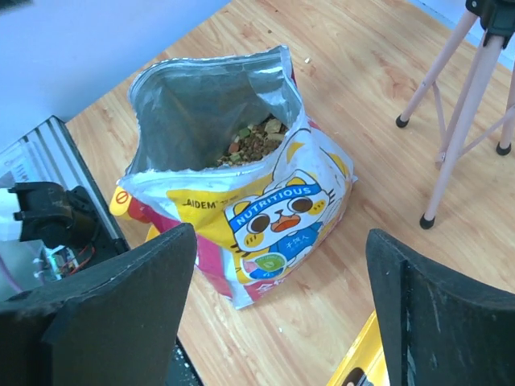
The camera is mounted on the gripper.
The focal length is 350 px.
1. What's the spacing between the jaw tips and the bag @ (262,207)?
20 cm
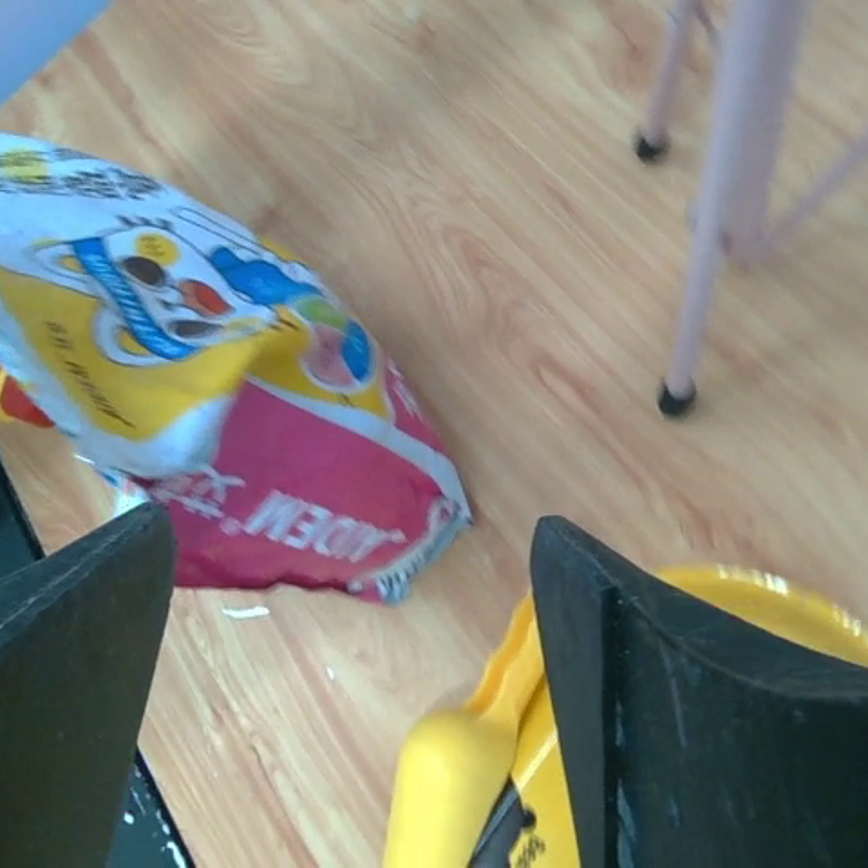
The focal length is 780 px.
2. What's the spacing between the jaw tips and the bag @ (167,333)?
21 cm
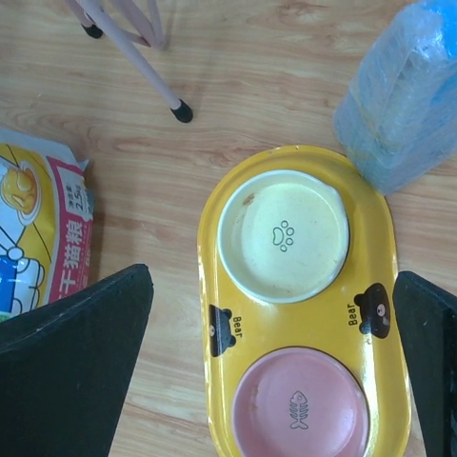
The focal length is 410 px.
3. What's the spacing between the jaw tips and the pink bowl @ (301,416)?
30 cm
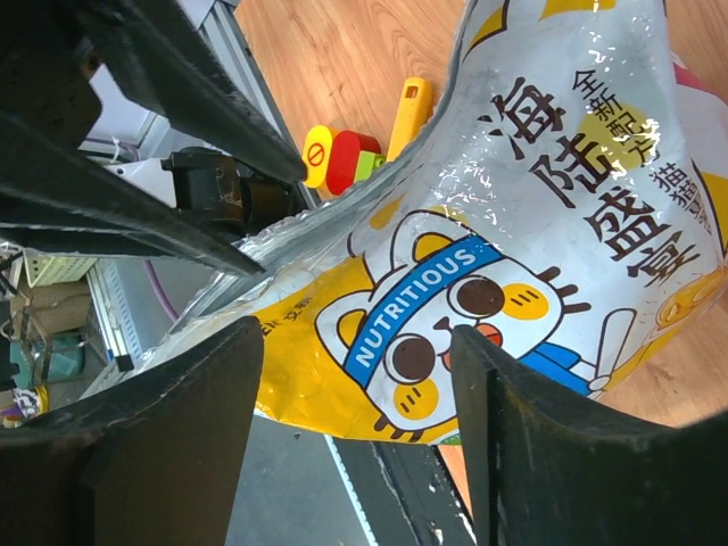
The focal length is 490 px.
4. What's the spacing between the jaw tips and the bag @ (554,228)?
10 cm
